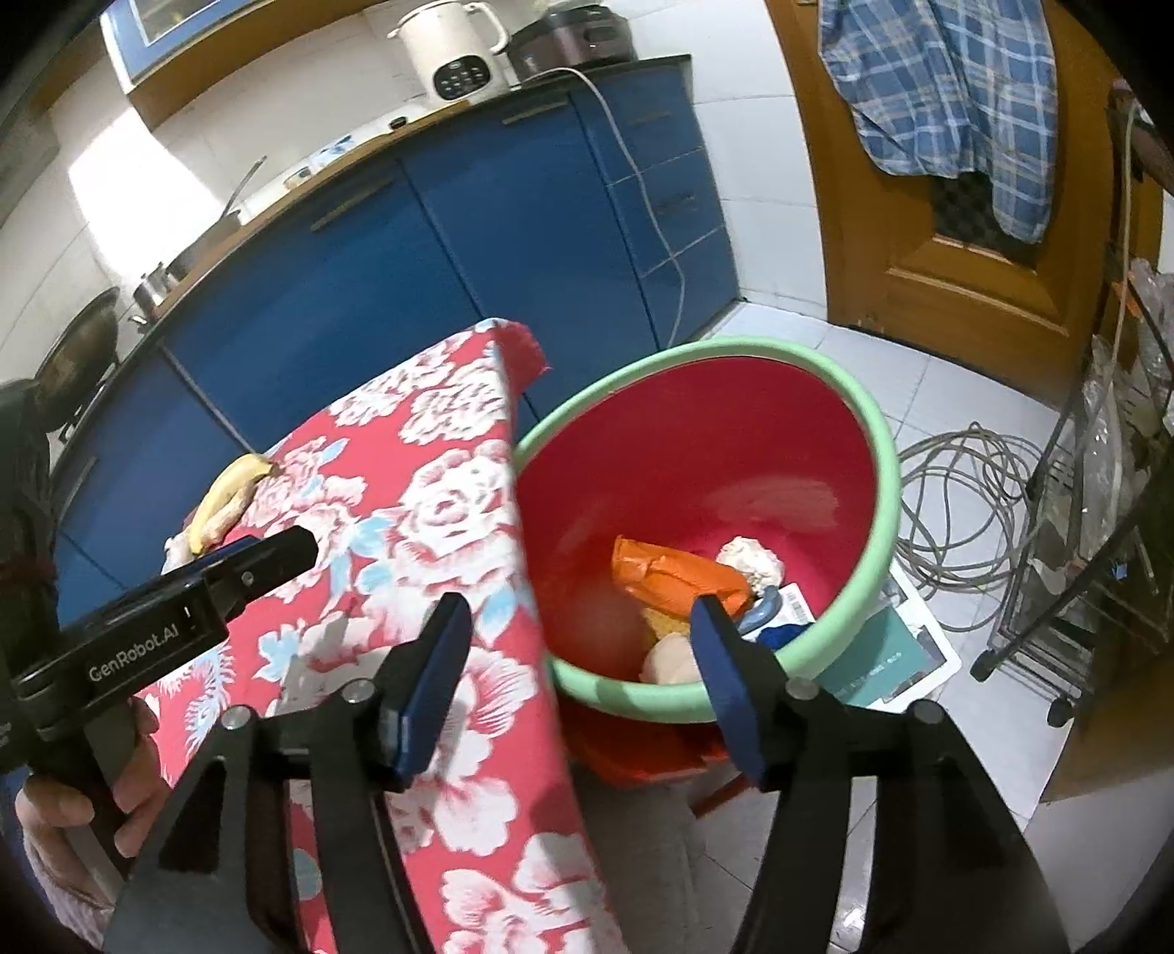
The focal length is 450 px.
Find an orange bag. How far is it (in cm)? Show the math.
Location: (662, 577)
Endpoints: (670, 615), (689, 553)
Span in pixels = sqrt((689 - 670)^2 + (615 - 553)^2) = 65 px
Physical span: about 5.8 cm
Depth = focal length * physical span / span in pixels = 450 * 5.8 / 65 = 40.2 cm
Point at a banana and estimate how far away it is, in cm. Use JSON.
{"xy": [246, 468], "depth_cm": 40.7}
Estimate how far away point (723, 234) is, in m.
1.087
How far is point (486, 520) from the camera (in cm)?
24.5
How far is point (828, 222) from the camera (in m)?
0.828
